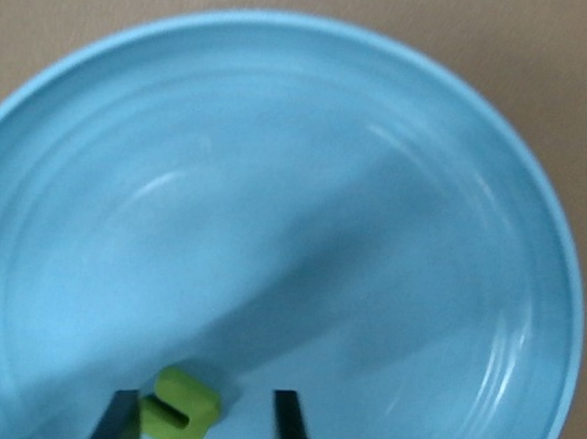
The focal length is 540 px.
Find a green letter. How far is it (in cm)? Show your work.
Position in the image: (178, 406)
Edge pixels: (153, 396), (207, 430)
Size in the image = √((207 - 153)² + (430 - 396)²) = 64 px
Real size ≈ 2.1 cm
Depth = focal length × real size / size in the image = 540 × 2.1 / 64 = 17.7 cm
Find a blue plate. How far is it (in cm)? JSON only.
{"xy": [372, 240], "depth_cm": 16.7}
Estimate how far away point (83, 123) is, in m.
0.152
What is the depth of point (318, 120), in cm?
15.6
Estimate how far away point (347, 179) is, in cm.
16.2
